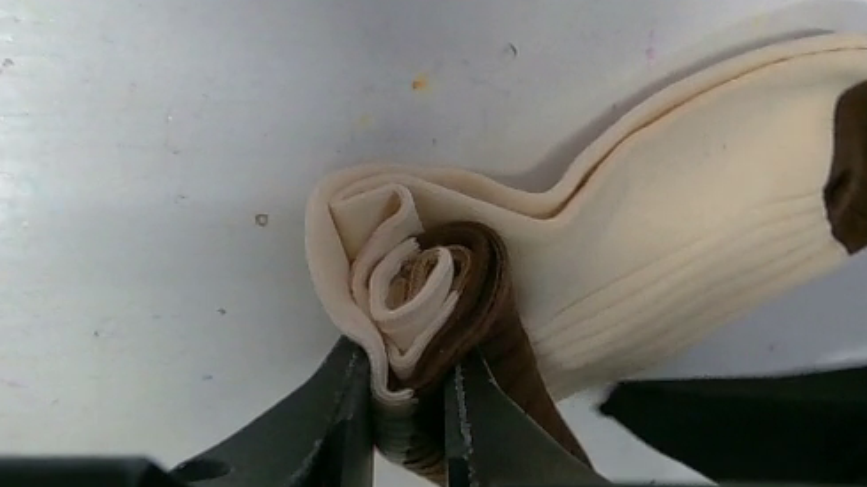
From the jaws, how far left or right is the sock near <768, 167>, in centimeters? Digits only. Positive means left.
-9.3
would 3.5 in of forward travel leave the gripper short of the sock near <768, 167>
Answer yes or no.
no
